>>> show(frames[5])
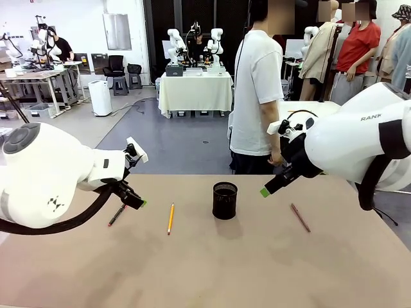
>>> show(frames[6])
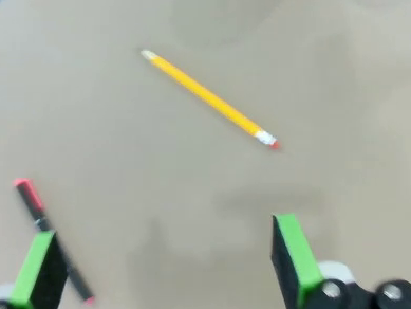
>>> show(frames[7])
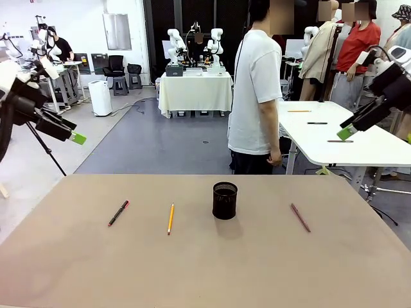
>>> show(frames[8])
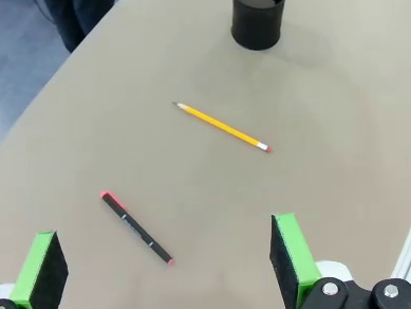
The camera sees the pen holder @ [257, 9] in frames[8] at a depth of 514mm.
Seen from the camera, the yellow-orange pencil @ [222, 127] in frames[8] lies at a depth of 551mm.
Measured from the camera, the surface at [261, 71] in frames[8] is 587mm away.
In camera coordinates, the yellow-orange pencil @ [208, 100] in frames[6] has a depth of 323mm.
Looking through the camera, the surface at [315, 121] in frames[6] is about 307mm away.
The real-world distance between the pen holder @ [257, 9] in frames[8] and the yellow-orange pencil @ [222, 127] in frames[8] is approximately 177mm.
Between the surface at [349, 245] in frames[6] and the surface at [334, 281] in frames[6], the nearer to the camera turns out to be the surface at [334, 281] in frames[6].
